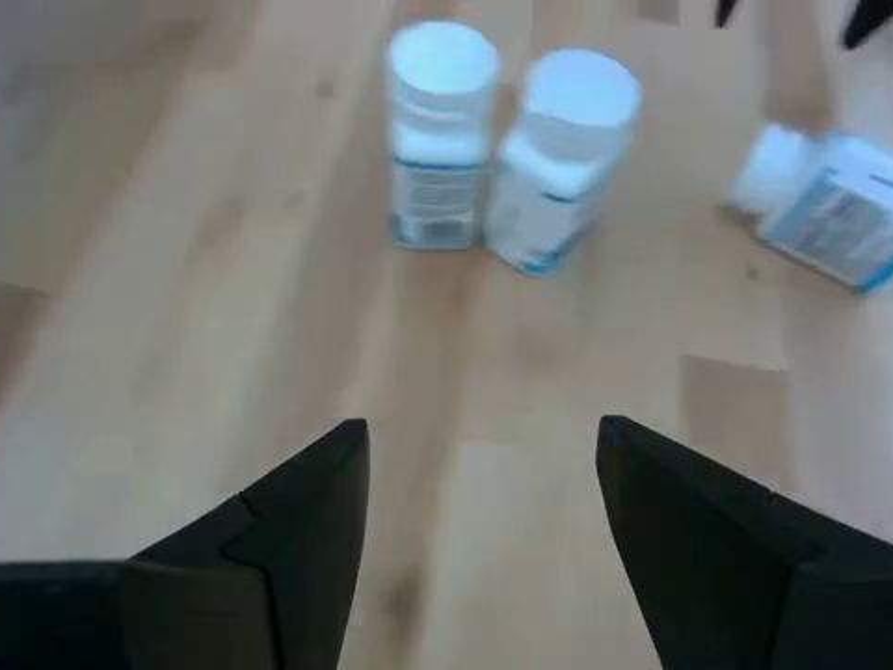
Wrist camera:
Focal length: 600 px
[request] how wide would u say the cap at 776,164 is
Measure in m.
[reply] My estimate is 0.024 metres.
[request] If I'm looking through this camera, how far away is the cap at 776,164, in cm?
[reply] 26.3 centimetres from the camera.
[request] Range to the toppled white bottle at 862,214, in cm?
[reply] Roughly 24.6 centimetres from the viewpoint.
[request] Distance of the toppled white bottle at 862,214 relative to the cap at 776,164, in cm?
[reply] Roughly 4.0 centimetres.
